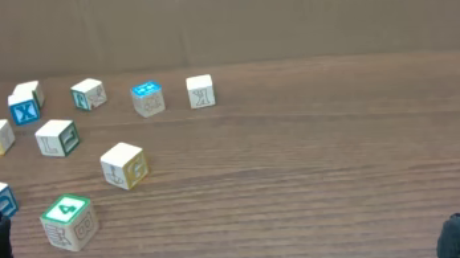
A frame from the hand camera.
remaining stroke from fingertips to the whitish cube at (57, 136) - 31.8cm.
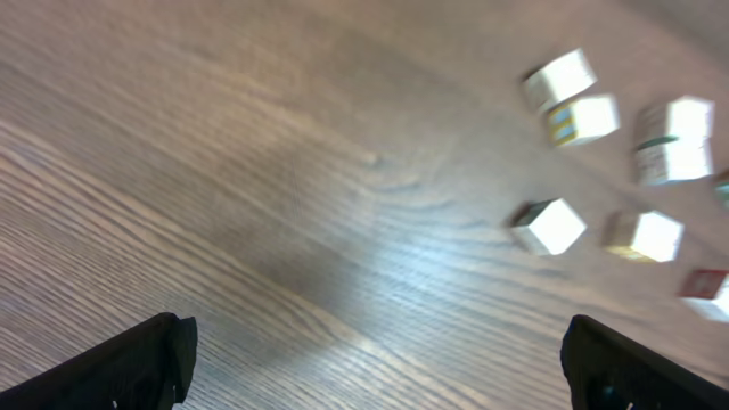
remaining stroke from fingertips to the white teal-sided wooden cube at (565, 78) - 23.2cm.
